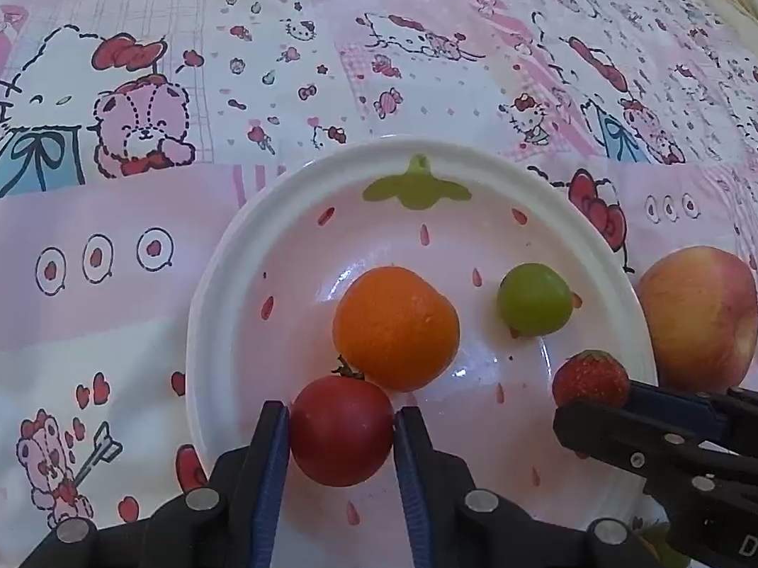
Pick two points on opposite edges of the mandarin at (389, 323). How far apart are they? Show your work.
Actual span ≈ 4.2 cm
Edges: (345, 293), (448, 364)
Span in pixels = √((448 − 345)² + (364 − 293)²) = 125 px
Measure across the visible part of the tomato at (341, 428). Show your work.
Actual span ≈ 3.2 cm
Edges: (341, 375), (341, 486)
Span in pixels = 486 − 375 = 111 px
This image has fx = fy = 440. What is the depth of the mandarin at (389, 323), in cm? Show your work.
Distance from the camera = focal length × actual span ÷ span in pixels = 440 × 4.2 ÷ 125 = 14.8 cm
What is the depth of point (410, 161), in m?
0.180
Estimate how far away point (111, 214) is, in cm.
14.8
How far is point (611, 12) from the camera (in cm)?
30.3
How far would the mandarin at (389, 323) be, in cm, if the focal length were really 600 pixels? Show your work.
Distance from the camera = focal length × actual span ÷ span in pixels = 600 × 4.2 ÷ 125 = 20.2 cm
